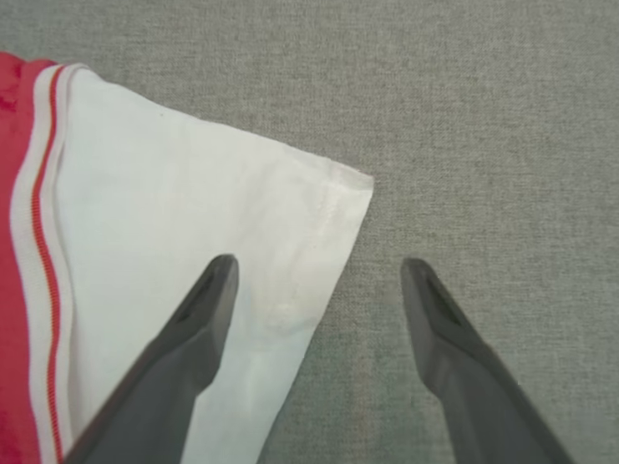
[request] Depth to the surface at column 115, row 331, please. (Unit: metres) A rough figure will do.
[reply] About 0.14 metres.
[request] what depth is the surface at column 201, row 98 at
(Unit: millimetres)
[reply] About 161 millimetres.
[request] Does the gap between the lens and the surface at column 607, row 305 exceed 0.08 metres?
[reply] Yep.
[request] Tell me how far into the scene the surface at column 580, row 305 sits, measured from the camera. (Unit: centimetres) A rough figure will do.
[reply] About 15 centimetres.
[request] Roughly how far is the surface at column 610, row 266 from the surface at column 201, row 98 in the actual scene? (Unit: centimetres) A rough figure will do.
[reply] About 17 centimetres.
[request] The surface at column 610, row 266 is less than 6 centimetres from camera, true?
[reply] Nope.
